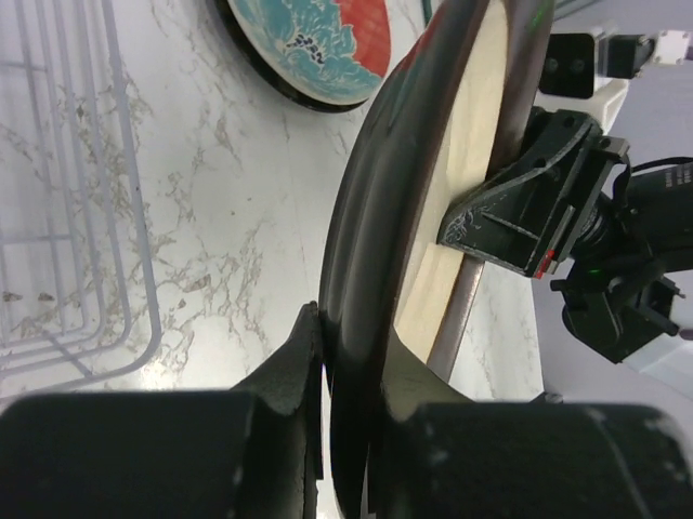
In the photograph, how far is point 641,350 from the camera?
33.2 cm

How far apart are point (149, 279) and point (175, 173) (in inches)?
3.55

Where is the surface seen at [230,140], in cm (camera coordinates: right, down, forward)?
(-11.2, -11.0, 38.7)

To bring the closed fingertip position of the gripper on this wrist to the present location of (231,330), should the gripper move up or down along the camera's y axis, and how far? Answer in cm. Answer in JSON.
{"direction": "down", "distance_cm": 4.3}

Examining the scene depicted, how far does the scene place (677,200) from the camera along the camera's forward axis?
0.894ft

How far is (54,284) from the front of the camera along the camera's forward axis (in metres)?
0.287

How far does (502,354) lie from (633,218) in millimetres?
454

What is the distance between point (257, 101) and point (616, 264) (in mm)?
343

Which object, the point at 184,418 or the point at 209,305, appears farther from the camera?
the point at 209,305

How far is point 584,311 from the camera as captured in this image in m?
0.329

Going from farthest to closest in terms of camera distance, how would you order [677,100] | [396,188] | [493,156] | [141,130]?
[677,100] > [141,130] > [493,156] > [396,188]

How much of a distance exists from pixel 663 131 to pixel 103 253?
80.4 centimetres

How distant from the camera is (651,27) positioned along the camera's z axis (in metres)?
0.670

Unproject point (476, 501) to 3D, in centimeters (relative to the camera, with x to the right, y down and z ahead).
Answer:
(0.9, 1.7, 2.9)

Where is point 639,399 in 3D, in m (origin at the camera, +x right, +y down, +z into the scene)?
(0.515, 0.250, 0.754)

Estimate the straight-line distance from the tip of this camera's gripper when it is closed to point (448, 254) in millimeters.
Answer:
104

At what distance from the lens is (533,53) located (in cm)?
18.5

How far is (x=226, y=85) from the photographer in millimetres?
388

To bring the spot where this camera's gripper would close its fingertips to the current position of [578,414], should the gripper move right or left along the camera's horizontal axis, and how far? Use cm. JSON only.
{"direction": "right", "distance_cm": 1.9}

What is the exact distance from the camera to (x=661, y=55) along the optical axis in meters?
0.260

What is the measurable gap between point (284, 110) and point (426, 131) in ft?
1.273

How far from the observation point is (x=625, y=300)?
0.314 meters

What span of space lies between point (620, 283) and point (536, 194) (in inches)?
4.88

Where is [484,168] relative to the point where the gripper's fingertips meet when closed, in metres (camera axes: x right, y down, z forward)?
(0.073, -0.069, 0.080)

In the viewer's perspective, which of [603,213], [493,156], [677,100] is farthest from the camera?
[677,100]

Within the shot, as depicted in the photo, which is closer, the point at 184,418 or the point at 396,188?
the point at 184,418

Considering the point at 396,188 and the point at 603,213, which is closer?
the point at 396,188
